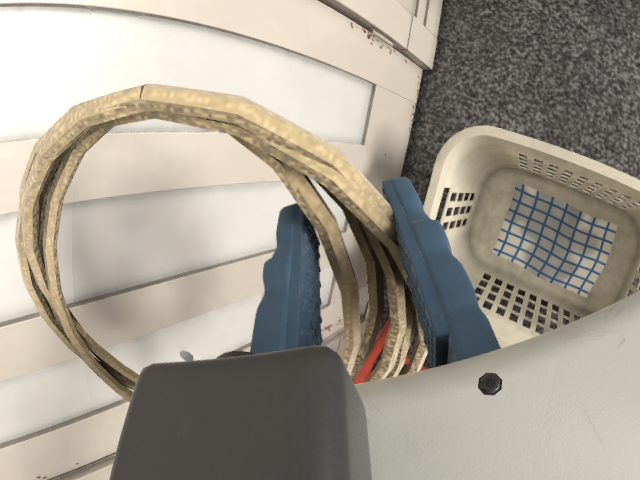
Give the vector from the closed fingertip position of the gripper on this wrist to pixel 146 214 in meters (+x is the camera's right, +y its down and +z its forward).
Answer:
(-0.224, -0.025, 0.234)

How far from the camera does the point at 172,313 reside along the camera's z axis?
44.4 centimetres

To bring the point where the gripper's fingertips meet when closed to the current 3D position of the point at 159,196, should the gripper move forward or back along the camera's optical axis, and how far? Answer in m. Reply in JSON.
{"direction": "forward", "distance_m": 0.240}

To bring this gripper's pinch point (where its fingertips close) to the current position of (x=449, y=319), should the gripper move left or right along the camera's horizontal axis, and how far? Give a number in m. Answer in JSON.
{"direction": "right", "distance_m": 0.033}

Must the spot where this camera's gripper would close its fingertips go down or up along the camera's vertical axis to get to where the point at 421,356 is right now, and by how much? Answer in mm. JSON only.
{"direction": "down", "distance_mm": 72}

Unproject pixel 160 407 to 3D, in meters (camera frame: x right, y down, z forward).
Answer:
(-0.021, 0.022, 0.033)

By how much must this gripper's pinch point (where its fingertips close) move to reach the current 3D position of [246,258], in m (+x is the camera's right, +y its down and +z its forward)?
(-0.124, 0.040, 0.399)

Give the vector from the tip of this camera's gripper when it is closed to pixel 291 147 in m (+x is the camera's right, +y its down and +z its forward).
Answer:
(-0.006, -0.019, -0.047)

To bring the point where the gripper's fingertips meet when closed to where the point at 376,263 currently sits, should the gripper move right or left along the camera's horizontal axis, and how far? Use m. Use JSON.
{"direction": "right", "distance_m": 0.026}

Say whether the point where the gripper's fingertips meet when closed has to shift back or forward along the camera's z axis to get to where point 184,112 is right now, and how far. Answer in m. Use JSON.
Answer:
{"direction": "back", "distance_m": 0.055}

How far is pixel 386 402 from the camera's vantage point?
0.047m

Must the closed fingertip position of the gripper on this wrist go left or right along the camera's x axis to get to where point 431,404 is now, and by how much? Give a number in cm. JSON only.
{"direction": "right", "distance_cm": 2.1}

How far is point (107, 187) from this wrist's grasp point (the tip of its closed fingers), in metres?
0.301

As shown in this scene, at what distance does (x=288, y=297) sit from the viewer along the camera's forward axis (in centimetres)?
8.9

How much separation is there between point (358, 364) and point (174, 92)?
0.532 feet

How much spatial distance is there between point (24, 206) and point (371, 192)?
0.146 m

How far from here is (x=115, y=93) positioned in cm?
7.6

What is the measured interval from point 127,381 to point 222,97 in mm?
235

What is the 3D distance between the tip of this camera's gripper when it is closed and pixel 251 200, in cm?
39.1

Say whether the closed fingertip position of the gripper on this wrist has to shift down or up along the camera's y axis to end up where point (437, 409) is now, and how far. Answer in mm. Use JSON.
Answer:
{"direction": "down", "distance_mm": 35}
